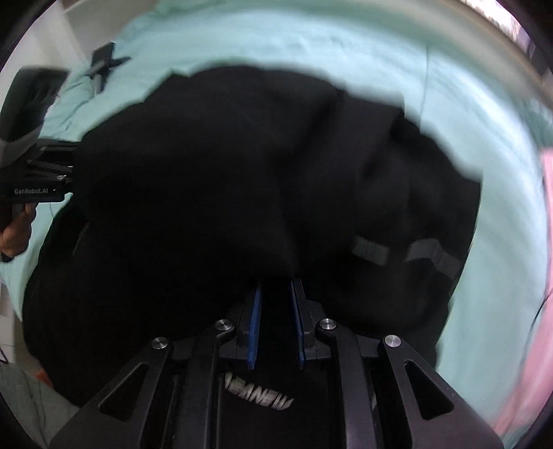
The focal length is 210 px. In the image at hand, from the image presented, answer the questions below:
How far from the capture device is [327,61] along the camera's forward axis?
35.0 centimetres

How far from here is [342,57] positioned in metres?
0.355

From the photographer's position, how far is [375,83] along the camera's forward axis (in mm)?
325

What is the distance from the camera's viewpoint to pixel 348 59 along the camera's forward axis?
0.353 metres

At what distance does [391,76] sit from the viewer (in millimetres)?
333

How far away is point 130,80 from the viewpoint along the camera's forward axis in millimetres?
387

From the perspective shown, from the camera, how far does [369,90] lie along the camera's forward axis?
12.50 inches

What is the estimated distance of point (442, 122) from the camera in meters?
0.286
